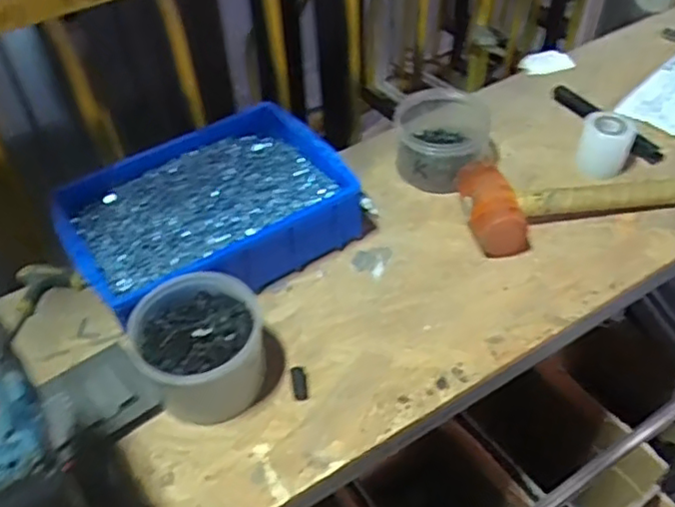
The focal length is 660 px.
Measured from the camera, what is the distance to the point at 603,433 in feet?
3.29

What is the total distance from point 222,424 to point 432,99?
48.4 cm

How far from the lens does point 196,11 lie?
1054 mm

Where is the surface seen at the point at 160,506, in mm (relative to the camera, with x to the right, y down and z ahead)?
(-152, 217, 564)

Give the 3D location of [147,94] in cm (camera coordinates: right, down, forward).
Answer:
(-26.9, -22.5, 93.0)

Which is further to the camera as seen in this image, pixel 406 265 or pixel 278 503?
pixel 406 265

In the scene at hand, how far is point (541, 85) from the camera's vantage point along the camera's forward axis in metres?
0.96

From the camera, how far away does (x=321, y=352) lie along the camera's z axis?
2.164ft

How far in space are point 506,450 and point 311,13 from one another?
0.79 meters

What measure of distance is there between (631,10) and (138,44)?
932 millimetres

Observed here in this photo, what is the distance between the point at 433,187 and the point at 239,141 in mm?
245

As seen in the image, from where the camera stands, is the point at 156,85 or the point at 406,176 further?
the point at 156,85

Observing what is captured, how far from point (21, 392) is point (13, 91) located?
0.60 meters

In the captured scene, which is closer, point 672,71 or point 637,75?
point 672,71

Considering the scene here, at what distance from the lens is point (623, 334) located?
3.681ft

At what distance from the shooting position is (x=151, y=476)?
1.914ft

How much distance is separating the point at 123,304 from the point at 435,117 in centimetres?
46.5

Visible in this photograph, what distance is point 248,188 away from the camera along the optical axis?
763mm

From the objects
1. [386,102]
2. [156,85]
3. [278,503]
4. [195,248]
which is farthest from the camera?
[386,102]

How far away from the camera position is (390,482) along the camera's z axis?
1.08 m

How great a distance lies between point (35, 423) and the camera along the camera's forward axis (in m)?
0.38

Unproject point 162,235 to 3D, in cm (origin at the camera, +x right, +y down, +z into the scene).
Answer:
(-18.6, -2.0, 69.8)

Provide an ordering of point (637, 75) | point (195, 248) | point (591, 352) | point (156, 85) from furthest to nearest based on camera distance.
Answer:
point (591, 352), point (637, 75), point (156, 85), point (195, 248)
